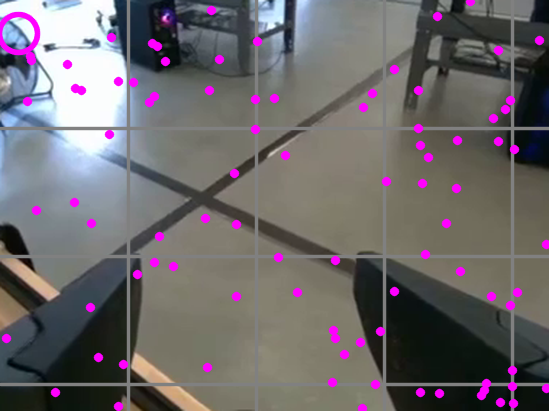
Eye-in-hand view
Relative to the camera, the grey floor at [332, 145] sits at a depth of 266 cm.
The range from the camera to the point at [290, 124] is 285 cm.
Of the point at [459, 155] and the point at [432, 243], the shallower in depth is the point at [432, 243].
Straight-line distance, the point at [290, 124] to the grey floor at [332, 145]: 34 cm.
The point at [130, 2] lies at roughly 338 cm from the camera.
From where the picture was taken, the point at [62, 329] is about 7 cm away.
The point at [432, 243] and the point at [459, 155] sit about 76 cm from each other.
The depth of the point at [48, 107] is 298 cm.
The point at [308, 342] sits 161 cm from the camera.
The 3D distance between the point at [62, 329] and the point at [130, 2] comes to 380 cm.
